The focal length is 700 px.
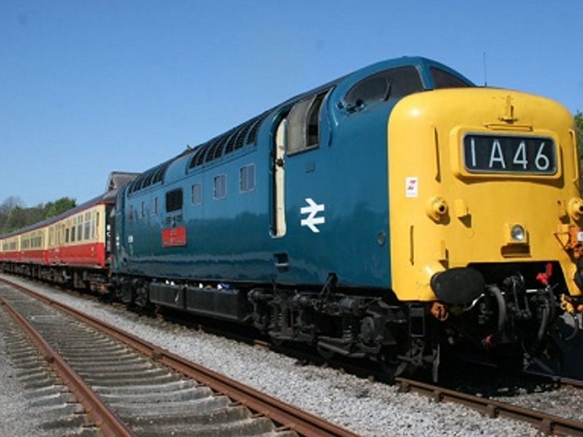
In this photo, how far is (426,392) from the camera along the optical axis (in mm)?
7177

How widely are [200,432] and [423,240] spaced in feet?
9.05

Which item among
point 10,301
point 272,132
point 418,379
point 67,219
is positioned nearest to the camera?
point 418,379

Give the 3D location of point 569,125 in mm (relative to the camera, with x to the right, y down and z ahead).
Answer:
(3119, -1047, 7776)

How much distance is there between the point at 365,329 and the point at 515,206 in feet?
6.70

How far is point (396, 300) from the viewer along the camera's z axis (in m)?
7.42

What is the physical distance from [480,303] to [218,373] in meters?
3.28

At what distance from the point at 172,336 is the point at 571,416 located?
335 inches

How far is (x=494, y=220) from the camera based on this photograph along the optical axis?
7095mm

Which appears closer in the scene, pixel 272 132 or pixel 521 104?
pixel 521 104

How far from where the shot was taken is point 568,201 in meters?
7.47

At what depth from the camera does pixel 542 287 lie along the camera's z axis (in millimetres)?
7380

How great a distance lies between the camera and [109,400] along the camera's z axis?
7346mm

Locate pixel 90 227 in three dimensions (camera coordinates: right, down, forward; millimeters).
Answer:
(-6759, 296, 23913)

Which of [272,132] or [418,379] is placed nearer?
[418,379]

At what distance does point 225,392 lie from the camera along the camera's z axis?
7.37m

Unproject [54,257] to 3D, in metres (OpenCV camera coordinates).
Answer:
(-10.77, 1.78, 32.49)

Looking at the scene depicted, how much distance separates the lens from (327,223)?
26.9ft

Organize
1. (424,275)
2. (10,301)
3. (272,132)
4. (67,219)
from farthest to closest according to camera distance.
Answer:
(67,219)
(10,301)
(272,132)
(424,275)

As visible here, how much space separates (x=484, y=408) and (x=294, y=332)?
3.42m

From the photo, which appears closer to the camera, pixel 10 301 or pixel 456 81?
pixel 456 81

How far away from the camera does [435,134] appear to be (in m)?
7.03

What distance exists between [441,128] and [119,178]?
42.7 metres
